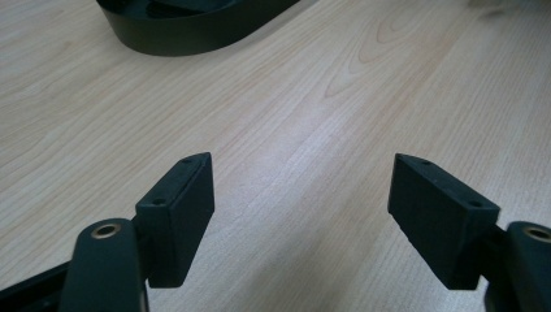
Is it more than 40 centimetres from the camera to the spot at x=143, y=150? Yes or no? No.
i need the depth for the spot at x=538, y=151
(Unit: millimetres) 155 millimetres.
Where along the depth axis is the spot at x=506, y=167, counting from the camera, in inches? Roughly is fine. 6 inches.
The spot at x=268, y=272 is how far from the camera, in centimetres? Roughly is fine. 13 centimetres.
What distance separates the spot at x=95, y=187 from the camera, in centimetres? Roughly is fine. 16 centimetres.
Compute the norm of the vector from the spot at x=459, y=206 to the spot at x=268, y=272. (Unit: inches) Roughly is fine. 3 inches.
